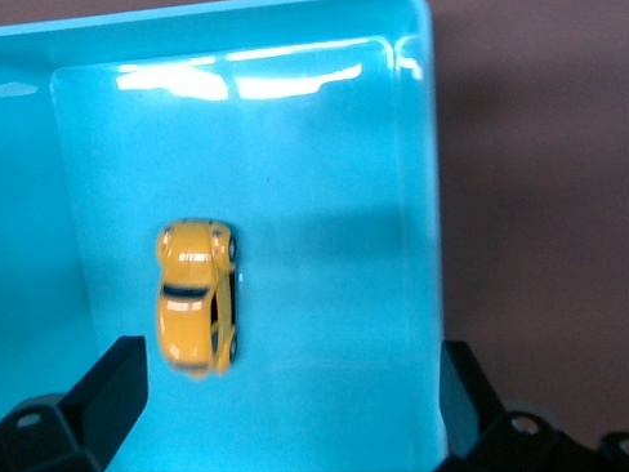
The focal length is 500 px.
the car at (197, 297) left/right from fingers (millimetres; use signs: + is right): -68
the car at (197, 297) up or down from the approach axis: down
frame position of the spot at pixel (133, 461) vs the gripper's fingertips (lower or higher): lower
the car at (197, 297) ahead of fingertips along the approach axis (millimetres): 138
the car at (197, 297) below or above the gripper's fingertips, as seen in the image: above
